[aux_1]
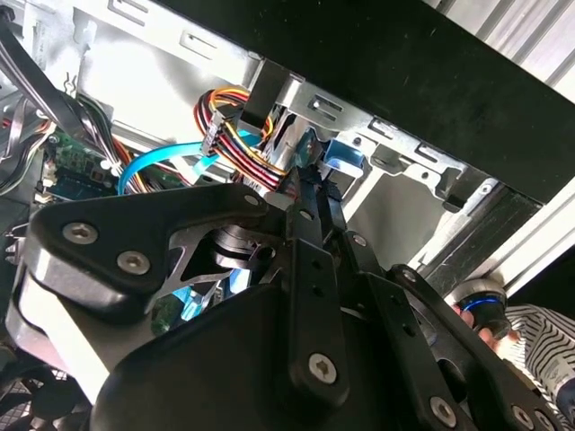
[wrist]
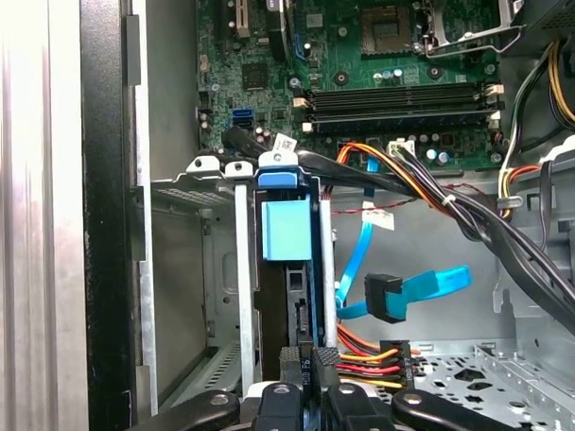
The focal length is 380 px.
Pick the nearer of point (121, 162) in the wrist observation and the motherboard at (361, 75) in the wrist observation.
point (121, 162) in the wrist observation
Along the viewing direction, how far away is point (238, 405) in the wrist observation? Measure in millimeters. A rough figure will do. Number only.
104
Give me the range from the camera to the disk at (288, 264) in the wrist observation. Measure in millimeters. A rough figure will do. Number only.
169
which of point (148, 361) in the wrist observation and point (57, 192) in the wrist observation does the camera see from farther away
point (57, 192) in the wrist observation
